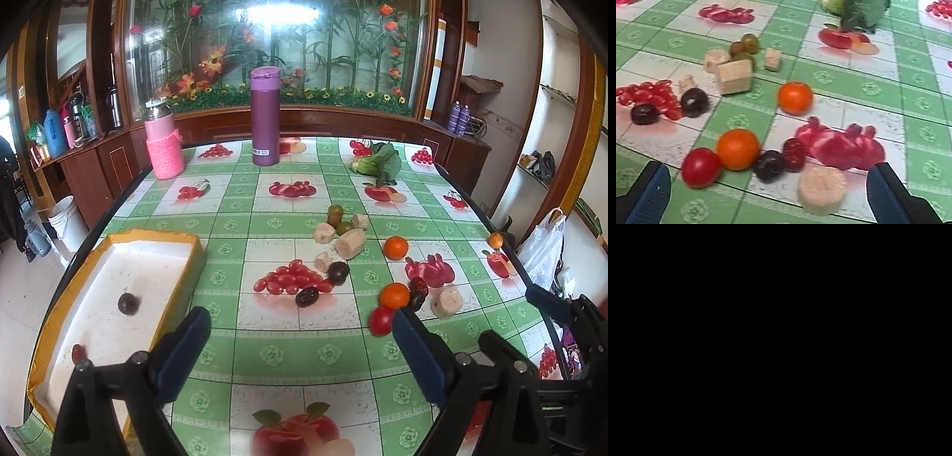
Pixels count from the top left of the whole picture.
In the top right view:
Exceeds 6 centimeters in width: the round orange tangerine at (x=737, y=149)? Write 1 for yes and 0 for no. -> 0
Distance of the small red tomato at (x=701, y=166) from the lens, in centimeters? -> 22.6 centimeters.
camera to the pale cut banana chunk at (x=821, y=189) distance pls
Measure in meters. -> I'd say 0.215 meters.
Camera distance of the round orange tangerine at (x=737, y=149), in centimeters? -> That's 24.0 centimeters.
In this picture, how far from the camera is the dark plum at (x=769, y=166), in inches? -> The camera is 9.4 inches from the dark plum at (x=769, y=166).
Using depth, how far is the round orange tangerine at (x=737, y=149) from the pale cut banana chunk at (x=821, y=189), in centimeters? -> Somewhere around 7.2 centimeters.
